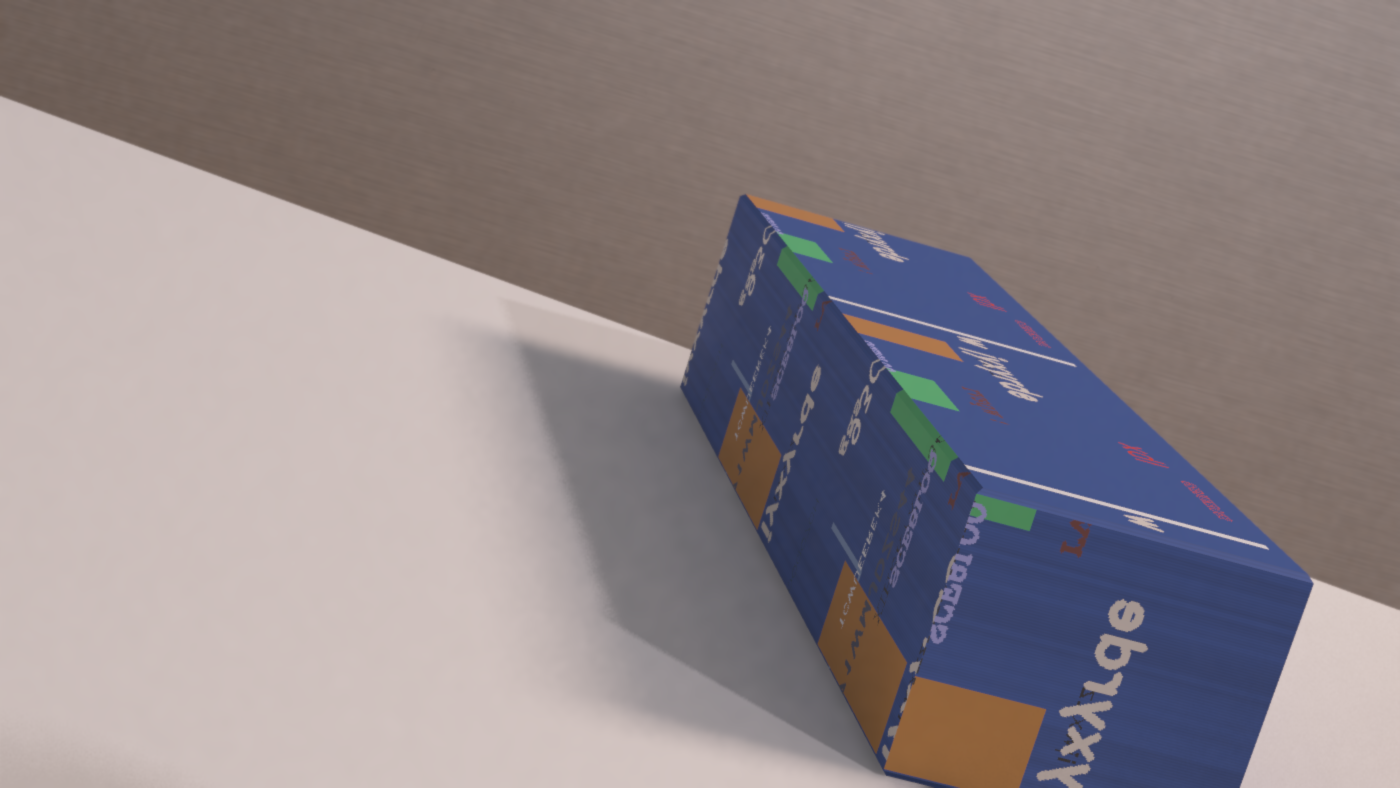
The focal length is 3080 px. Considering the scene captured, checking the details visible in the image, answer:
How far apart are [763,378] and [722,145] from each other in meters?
2.677

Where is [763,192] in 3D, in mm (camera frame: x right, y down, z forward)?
(66, -209, 3189)

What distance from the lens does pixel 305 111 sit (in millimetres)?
3143

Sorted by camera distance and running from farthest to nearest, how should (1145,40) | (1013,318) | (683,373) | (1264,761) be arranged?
(1145,40), (683,373), (1013,318), (1264,761)

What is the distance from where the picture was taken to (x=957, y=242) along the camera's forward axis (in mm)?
3213

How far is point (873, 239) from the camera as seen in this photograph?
1.840ft

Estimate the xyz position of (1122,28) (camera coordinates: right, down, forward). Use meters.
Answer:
(0.435, -0.377, 3.171)

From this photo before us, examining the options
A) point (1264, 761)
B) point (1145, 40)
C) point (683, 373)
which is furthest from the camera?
point (1145, 40)

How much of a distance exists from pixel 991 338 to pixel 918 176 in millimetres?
2715

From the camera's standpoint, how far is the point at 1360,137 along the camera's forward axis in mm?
3212

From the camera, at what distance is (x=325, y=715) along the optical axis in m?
0.349

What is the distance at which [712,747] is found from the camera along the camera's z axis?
0.380 metres

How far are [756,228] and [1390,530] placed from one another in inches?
112.83

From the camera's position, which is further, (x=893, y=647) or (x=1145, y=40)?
(x=1145, y=40)

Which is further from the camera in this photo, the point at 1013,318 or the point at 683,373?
the point at 683,373

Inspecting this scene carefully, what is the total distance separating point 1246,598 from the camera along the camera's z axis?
1.278 ft

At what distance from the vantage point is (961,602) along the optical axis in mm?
384

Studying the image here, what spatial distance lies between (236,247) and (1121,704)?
0.804ft

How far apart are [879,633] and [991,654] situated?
0.92 inches

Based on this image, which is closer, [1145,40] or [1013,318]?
[1013,318]

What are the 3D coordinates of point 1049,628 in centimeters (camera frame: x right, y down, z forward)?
(4.4, 2.9, 38.7)

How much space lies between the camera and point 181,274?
544mm

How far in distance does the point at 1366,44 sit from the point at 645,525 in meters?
2.831
